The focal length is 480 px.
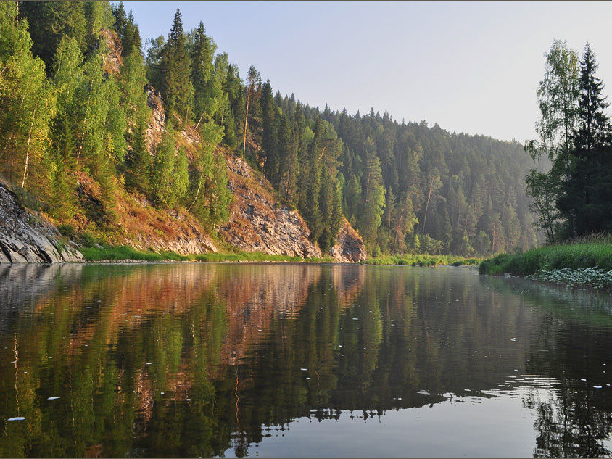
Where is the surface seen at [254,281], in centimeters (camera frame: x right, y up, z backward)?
(-310, -314, -2872)

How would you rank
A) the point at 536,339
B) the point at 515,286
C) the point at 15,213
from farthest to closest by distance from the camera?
the point at 15,213
the point at 515,286
the point at 536,339

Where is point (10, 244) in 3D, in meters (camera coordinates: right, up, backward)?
(-23.54, -1.16, -38.70)

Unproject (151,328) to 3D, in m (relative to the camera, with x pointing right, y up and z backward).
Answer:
(-3.55, -2.28, -11.05)

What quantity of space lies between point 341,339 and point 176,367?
3.92m

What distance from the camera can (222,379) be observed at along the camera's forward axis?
6957mm

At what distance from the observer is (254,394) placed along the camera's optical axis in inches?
249

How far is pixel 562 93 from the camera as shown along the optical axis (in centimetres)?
4380

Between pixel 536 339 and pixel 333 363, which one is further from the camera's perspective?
pixel 536 339

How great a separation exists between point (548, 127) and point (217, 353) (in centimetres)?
4555

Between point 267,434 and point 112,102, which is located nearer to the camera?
point 267,434

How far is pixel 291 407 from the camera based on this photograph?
5831 mm

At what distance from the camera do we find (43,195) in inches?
1907

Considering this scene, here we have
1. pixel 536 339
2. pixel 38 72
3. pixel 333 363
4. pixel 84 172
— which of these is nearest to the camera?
pixel 333 363

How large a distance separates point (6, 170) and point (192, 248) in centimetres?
2947

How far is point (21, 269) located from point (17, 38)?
27.5m

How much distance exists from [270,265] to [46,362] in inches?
2387

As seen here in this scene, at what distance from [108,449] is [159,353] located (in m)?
4.16

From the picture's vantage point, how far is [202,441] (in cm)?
475

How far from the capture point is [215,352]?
8.83 m

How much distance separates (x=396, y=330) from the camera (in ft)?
38.6

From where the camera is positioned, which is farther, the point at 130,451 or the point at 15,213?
the point at 15,213

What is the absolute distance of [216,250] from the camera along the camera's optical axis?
7843 centimetres
